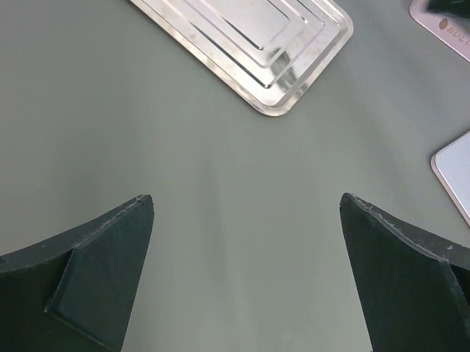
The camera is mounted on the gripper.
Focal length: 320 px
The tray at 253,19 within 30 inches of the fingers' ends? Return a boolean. true
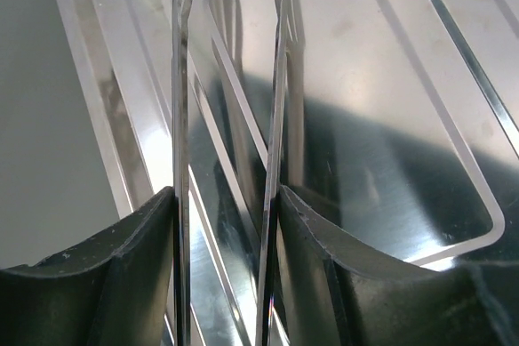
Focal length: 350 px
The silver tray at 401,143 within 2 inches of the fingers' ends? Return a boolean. false
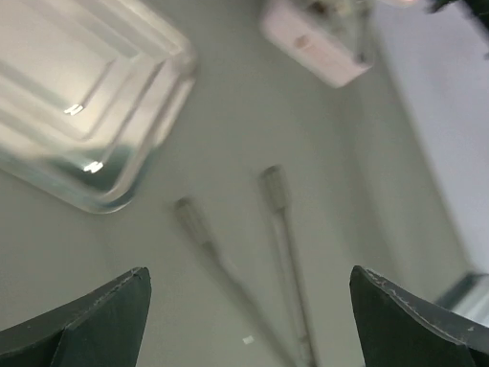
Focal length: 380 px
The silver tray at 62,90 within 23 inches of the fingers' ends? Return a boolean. true
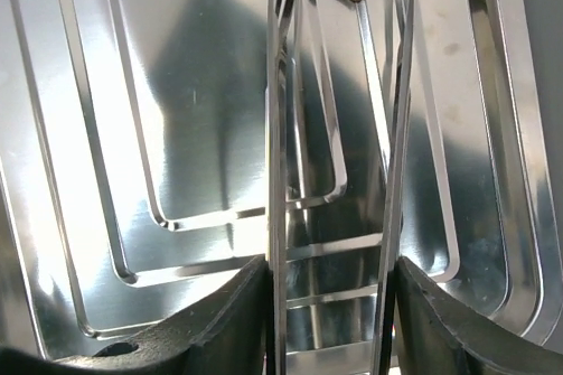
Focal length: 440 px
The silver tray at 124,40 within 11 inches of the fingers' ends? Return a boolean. true
